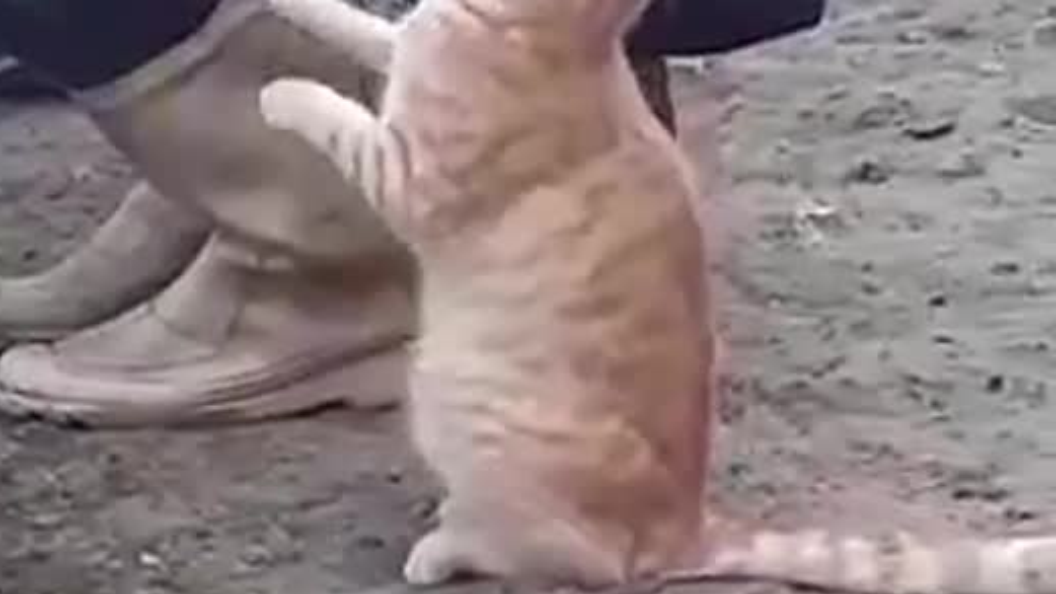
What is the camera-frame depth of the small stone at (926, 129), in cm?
293.6
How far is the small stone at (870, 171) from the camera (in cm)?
283.6
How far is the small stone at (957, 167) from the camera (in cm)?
282.4
